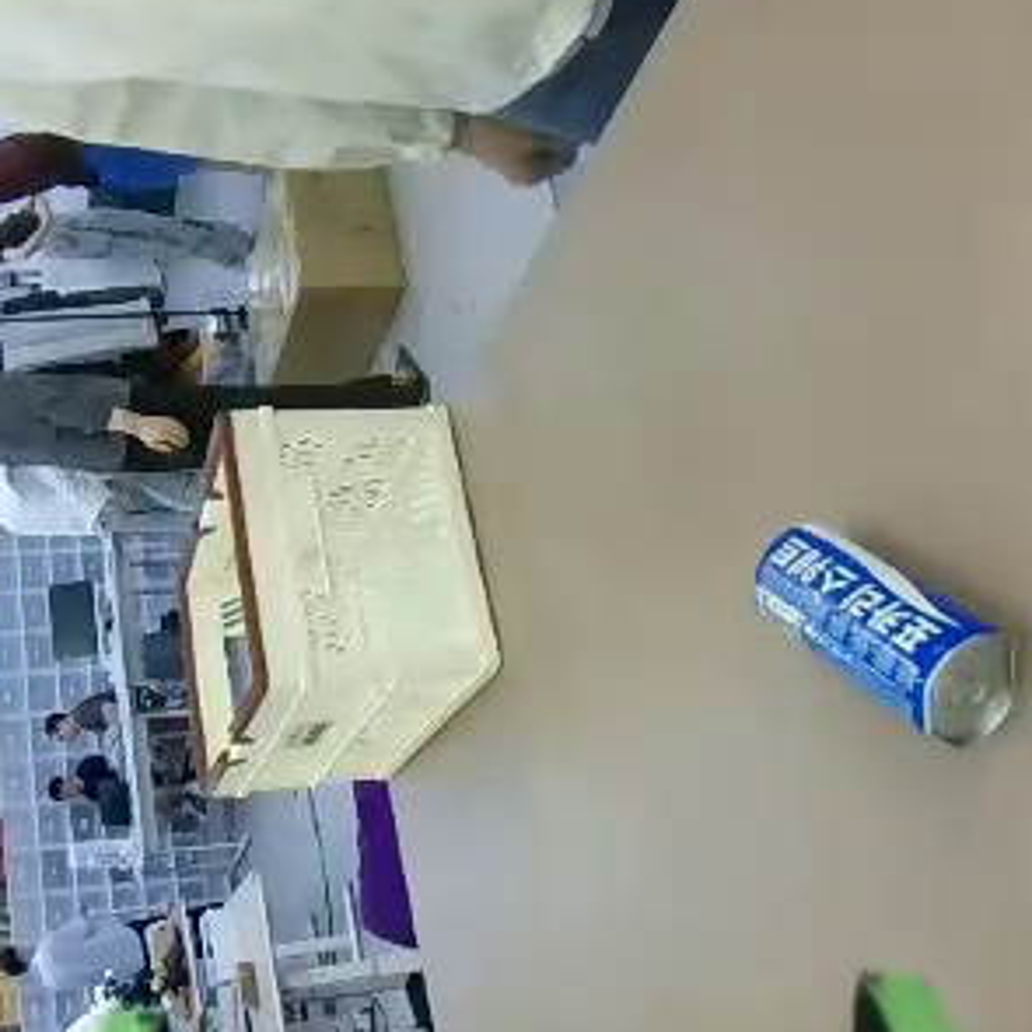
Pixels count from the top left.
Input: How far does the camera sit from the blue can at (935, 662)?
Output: 40.1 cm
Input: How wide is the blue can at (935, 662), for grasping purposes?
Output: 3.9 cm
